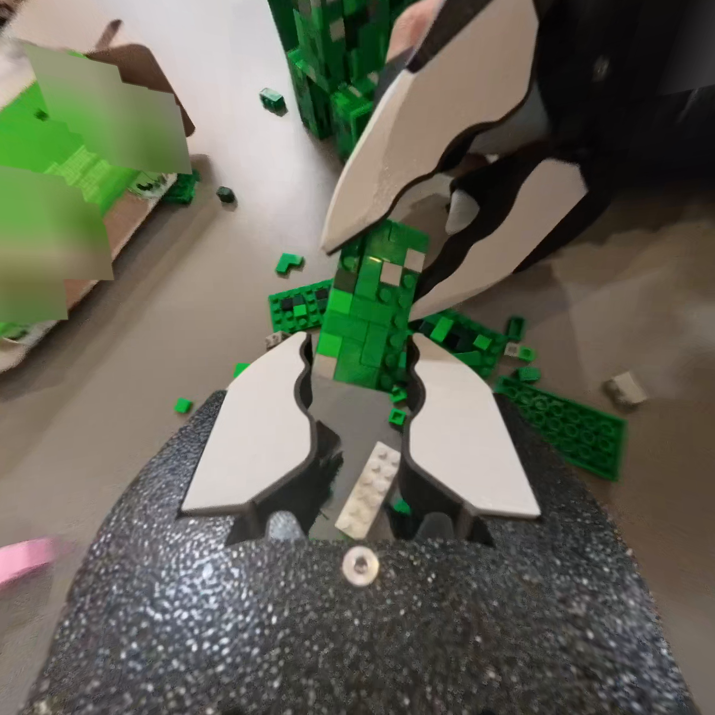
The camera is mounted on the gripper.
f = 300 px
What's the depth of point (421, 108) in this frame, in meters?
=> 0.090
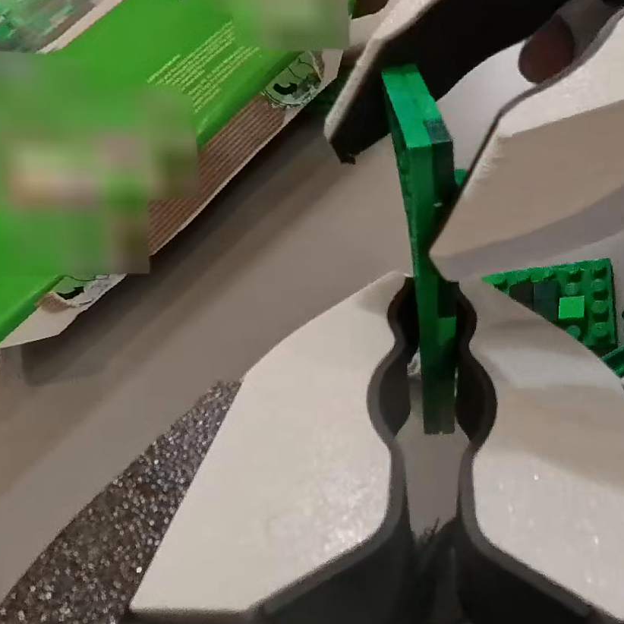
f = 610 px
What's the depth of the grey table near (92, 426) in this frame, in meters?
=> 0.267
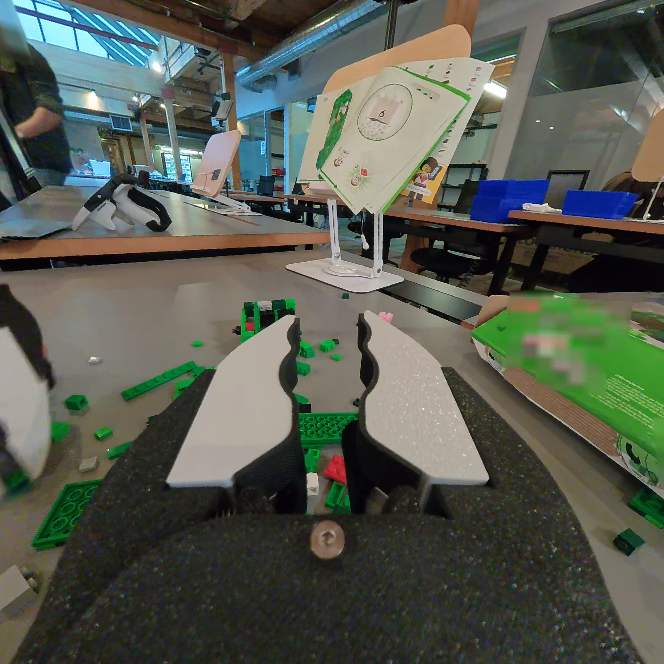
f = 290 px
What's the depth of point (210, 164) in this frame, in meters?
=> 1.124
